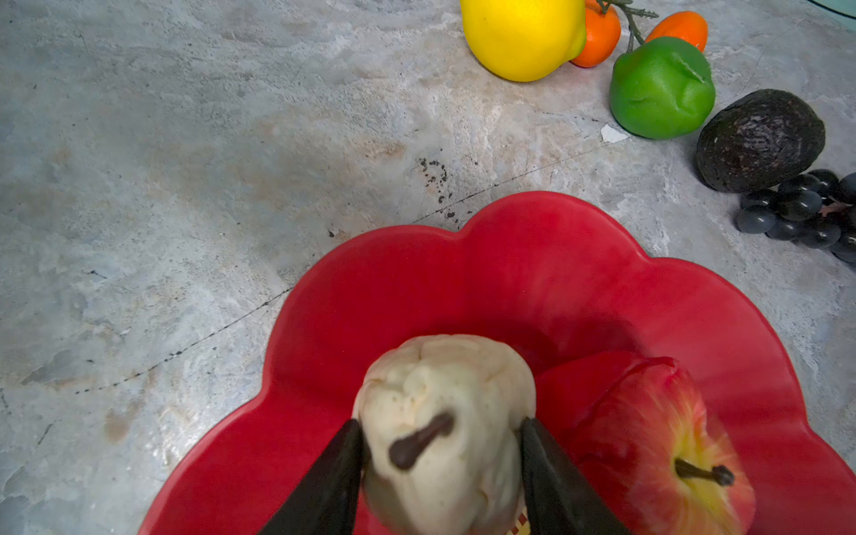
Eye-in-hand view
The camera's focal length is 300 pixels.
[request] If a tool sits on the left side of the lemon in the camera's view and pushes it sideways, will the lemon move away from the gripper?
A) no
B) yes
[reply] B) yes
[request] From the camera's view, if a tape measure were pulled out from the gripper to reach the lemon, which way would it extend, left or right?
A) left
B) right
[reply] B) right
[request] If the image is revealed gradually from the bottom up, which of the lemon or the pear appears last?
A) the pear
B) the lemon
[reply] B) the lemon
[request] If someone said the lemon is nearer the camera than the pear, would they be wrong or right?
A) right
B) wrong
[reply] B) wrong
